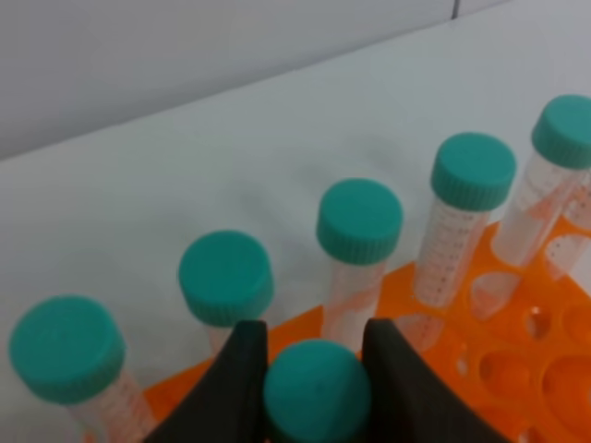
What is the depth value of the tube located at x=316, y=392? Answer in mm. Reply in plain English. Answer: The depth of the tube located at x=316, y=392 is 99 mm.
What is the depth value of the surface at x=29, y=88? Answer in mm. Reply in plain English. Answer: The depth of the surface at x=29, y=88 is 303 mm.
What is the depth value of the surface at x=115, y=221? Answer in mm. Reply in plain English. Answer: The depth of the surface at x=115, y=221 is 303 mm.
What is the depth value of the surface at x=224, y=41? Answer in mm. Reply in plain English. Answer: The depth of the surface at x=224, y=41 is 340 mm.
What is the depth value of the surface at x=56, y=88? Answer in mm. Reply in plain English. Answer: The depth of the surface at x=56, y=88 is 311 mm.
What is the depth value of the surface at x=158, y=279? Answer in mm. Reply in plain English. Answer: The depth of the surface at x=158, y=279 is 280 mm.
